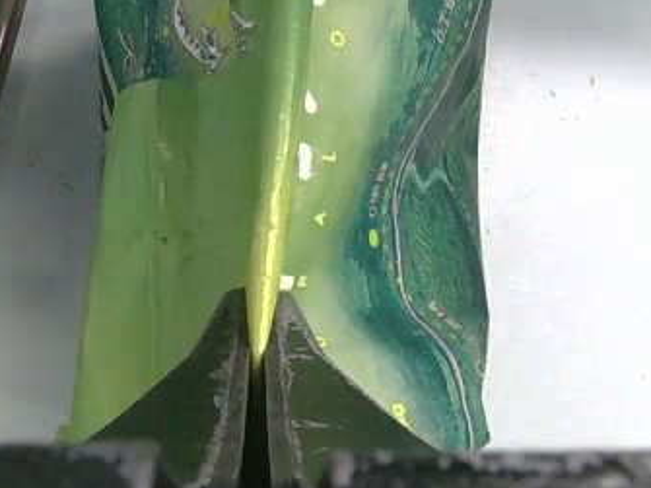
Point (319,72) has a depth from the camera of 17.1 centimeters.
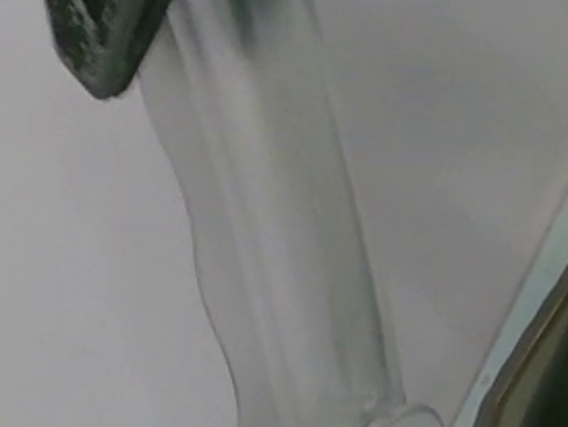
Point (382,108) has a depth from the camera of 53.8 centimeters.
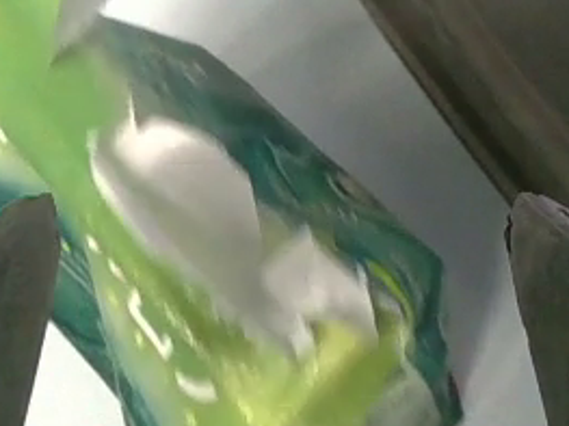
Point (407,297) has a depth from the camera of 26.8 centimeters.
